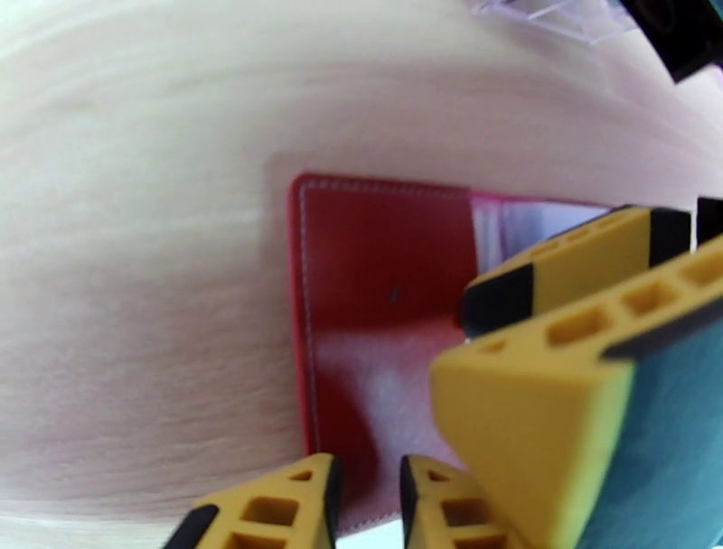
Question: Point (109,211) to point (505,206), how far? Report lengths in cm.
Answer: Best guess: 13.1 centimeters.

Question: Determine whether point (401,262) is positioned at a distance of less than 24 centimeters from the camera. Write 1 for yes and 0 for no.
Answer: 1

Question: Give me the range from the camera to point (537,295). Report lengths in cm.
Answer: The camera is 9.4 centimeters from point (537,295).

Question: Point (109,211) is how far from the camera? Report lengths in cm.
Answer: Roughly 8.9 centimeters.

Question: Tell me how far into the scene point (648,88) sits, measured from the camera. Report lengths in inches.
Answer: It's about 7.1 inches away.

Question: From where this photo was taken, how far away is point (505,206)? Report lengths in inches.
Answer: 5.1 inches, roughly.

